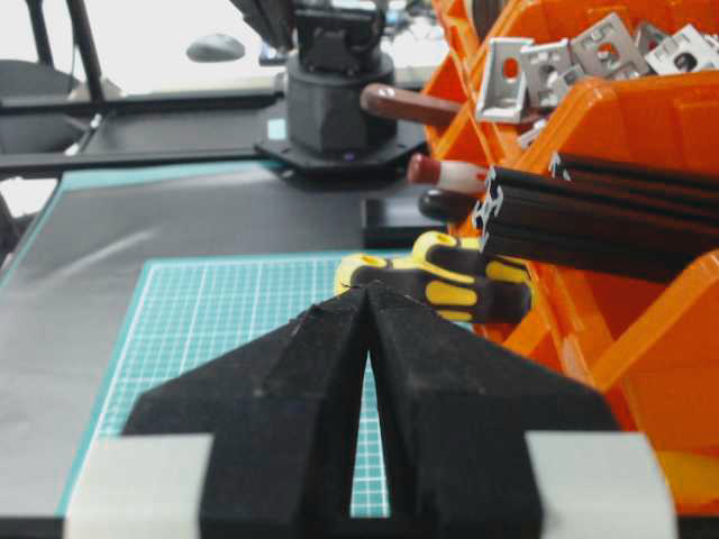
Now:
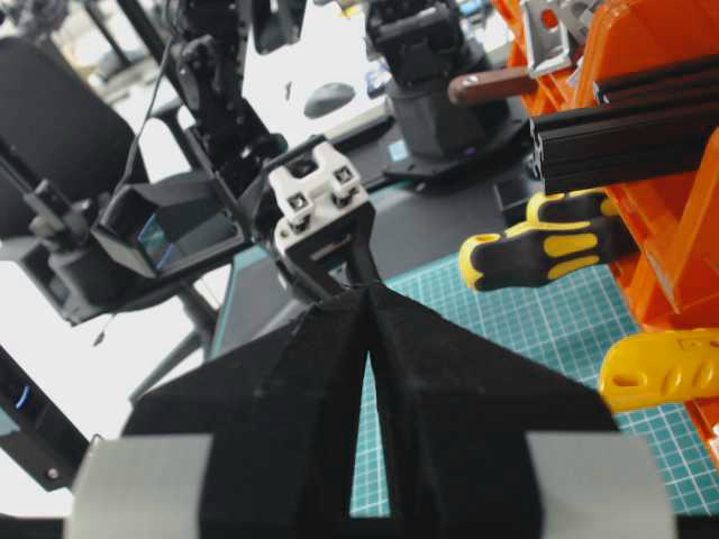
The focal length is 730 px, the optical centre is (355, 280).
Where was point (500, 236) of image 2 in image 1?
[386, 263]
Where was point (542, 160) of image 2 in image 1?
[493, 214]
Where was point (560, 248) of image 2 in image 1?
[440, 295]
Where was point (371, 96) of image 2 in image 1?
[261, 63]
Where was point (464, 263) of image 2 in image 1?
[344, 276]
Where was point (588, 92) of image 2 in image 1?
[543, 160]
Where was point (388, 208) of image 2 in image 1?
[248, 183]
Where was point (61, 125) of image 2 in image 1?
out of view
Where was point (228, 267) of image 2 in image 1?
[53, 182]
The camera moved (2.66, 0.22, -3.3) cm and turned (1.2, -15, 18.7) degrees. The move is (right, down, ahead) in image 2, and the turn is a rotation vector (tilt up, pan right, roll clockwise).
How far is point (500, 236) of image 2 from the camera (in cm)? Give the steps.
In image 1: (386, 263)
Lens distortion: small
Without the rotation = (386, 263) rotated by (-1.2, 15, -18.7) degrees = (576, 236)
Shift in x = 576 - 500 = 76 px
Pixels from centre = 576 - 355 = 221 px
Depth = (focal length * move right - pixels from centre * move ahead) / shift = (730 * 2.66 - 221 * (-3.3)) / 76 = (1941.8 - (-729.3)) / 76 = 2671.1 / 76 = 35.1 cm
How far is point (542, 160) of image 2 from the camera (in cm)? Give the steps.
In image 1: (493, 214)
Lens distortion: small
Without the rotation = (493, 214) rotated by (-1.2, 15, -18.7) degrees = (672, 147)
Shift in x = 672 - 542 = 130 px
Pixels from centre = 672 - 355 = 317 px
Depth = (focal length * move right - pixels from centre * move ahead) / shift = (730 * 2.66 - 317 * (-3.3)) / 130 = (1941.8 - (-1046.1)) / 130 = 2987.9 / 130 = 23.0 cm
